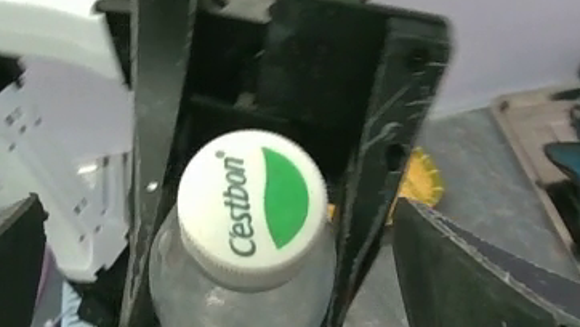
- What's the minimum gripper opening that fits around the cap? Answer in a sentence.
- The physical width of the cap comes out to 3.1 centimeters.
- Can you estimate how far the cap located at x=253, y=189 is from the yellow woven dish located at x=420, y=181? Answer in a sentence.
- The distance of the yellow woven dish located at x=420, y=181 from the cap located at x=253, y=189 is about 69.9 centimeters.
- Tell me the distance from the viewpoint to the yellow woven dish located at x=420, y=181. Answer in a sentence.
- Along the camera's viewing axis, the yellow woven dish located at x=420, y=181 is 78.6 centimeters out.
